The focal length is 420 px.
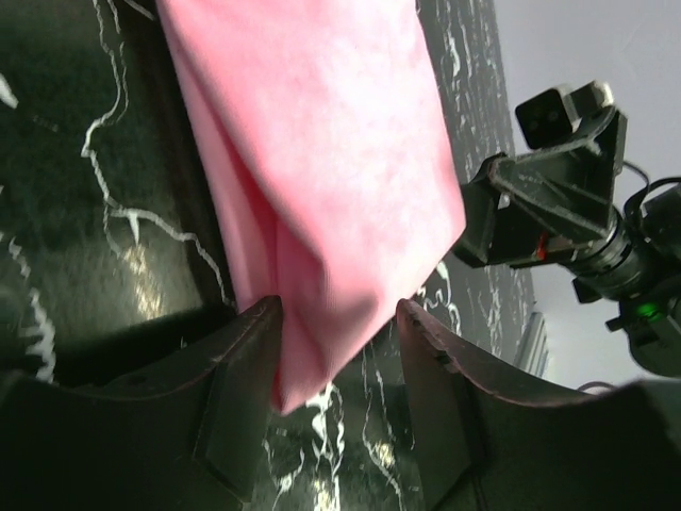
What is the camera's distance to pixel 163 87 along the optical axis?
4.88 inches

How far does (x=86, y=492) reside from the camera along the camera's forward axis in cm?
4.8

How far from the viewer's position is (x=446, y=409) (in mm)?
86

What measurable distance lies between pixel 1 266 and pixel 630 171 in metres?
0.711

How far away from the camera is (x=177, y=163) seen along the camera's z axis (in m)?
0.126

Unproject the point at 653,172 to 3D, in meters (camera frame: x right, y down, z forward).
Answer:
(0.443, -0.123, 0.582)

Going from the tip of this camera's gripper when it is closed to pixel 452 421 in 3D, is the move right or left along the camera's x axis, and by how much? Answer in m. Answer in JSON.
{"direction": "right", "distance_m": 0.023}

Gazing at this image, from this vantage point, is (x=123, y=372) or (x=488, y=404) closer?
(x=488, y=404)

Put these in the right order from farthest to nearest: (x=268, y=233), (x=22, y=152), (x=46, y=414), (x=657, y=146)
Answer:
1. (x=657, y=146)
2. (x=268, y=233)
3. (x=22, y=152)
4. (x=46, y=414)

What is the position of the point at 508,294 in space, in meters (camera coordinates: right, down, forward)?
(0.201, 0.042, 0.500)

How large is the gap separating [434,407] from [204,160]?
9.7 centimetres

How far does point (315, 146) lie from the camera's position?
0.141 m

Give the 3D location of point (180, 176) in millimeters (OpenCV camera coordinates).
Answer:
(-50, -26, 127)

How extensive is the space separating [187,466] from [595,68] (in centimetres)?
71.0

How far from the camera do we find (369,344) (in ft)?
0.708

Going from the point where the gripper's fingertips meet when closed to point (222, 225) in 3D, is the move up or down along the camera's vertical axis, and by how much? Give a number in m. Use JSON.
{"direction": "up", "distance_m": 0.030}

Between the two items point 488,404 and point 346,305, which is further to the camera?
point 346,305

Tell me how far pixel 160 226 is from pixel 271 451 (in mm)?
90

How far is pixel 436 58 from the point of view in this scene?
348mm

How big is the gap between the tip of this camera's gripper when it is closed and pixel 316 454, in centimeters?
6.6

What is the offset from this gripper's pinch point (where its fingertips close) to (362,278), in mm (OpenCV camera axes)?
(9, -12, 2)

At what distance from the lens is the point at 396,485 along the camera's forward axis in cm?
22.8

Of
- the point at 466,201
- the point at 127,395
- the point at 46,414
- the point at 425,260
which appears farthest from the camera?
the point at 466,201

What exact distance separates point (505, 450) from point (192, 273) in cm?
10.2

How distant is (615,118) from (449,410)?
0.266m

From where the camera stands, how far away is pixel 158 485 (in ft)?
0.208

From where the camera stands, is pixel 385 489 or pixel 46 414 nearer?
pixel 46 414
